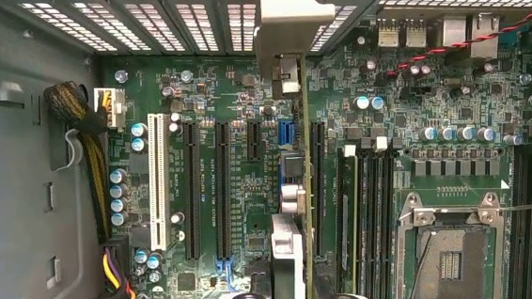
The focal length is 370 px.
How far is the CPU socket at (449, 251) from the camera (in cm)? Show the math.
Physical size ≈ 7.6 cm
Opposite edges: (397, 251), (502, 253)
Size in the image = sqrt((502 - 397)^2 + (253 - 251)^2) = 105 px
Depth = focal length * physical size / size in the image = 370 * 7.6 / 105 = 26.8 cm
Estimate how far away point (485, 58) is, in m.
0.22
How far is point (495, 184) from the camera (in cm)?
25.5
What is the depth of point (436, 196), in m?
0.25
